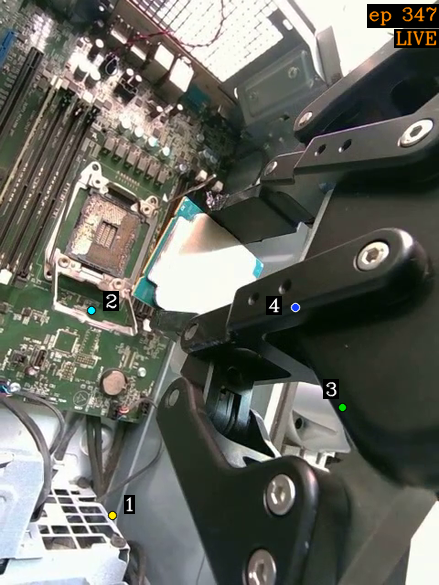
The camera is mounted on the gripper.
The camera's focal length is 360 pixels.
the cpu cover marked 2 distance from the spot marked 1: 17 cm.
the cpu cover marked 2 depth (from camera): 30 cm.
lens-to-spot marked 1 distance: 30 cm.
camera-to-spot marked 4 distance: 7 cm.
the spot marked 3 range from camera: 6 cm.
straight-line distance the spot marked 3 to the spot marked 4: 2 cm.
